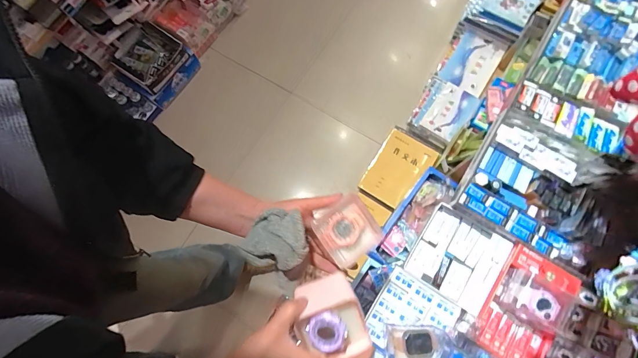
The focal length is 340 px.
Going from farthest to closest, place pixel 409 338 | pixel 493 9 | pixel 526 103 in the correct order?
pixel 493 9, pixel 526 103, pixel 409 338

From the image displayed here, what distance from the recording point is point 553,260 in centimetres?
55.1

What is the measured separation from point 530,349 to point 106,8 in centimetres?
151.6

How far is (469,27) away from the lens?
1294 mm

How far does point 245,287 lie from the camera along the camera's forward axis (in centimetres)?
118.7

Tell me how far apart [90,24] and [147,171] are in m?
1.134

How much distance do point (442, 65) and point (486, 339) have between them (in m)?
1.045

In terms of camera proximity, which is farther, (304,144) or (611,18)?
(304,144)

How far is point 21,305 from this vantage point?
22.0cm

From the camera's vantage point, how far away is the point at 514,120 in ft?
2.008

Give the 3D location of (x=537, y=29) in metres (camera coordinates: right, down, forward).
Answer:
(0.613, -0.420, 0.946)

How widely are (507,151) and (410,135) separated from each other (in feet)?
2.081

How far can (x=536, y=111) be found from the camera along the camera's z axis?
2.008ft

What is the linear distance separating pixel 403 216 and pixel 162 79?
3.340ft

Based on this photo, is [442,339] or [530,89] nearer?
[442,339]

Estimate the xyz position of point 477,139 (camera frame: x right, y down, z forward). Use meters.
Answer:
(0.379, -0.094, 0.809)

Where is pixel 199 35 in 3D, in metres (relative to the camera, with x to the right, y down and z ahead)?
(-0.485, -0.581, 1.369)

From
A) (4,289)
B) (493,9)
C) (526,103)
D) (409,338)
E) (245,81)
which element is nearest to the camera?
(4,289)

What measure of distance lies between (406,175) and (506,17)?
657 millimetres

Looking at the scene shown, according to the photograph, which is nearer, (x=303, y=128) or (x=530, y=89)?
(x=530, y=89)

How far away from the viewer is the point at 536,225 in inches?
22.04

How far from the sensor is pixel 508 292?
0.534m

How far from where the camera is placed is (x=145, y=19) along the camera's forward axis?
1.306 meters
